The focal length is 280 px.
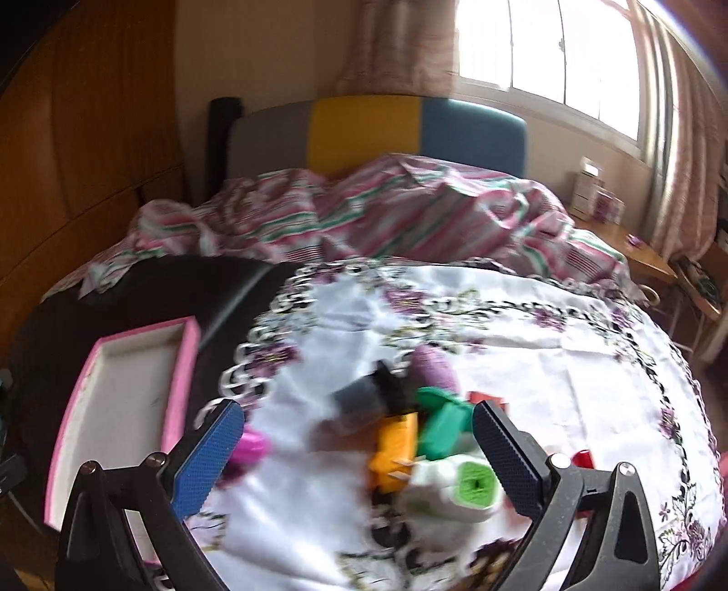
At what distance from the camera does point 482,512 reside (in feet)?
0.49

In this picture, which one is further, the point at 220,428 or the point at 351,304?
the point at 351,304

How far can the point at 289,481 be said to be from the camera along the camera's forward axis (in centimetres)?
20.4

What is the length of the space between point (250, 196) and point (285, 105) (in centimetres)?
46.6

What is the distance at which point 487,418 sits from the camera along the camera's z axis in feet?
0.31

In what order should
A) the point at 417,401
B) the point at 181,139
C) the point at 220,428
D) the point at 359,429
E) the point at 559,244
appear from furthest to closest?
the point at 181,139
the point at 559,244
the point at 417,401
the point at 359,429
the point at 220,428

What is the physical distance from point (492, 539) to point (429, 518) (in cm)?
6.0

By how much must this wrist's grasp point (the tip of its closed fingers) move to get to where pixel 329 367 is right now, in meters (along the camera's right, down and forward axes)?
(-0.032, 0.018, 0.176)

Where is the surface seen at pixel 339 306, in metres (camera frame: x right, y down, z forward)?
(-0.025, -0.016, 0.386)

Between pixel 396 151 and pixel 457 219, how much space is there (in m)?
0.44

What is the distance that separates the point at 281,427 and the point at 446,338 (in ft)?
0.72

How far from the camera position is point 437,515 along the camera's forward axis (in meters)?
0.18

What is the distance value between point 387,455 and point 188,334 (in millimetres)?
268

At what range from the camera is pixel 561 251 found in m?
0.43

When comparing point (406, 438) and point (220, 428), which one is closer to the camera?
point (220, 428)

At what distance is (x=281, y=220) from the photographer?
642mm

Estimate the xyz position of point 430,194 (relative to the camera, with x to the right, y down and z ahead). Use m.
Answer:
(0.161, -0.272, 0.561)

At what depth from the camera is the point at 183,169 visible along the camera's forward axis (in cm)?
118.3

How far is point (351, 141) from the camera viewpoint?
79.7 centimetres

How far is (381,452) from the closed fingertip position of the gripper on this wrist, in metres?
0.11

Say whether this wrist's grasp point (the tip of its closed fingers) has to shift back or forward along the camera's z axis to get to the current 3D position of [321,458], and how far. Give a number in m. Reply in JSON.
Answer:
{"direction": "forward", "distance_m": 0.094}

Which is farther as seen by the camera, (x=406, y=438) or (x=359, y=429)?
(x=359, y=429)

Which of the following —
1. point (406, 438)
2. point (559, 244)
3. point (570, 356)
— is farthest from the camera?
point (559, 244)

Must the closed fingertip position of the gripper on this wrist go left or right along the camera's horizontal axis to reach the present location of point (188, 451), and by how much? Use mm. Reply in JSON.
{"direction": "left", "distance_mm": 55}

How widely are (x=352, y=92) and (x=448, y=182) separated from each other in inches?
26.99

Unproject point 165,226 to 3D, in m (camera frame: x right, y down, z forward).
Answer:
(-0.554, -0.264, 0.638)

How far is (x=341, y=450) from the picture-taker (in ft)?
0.76
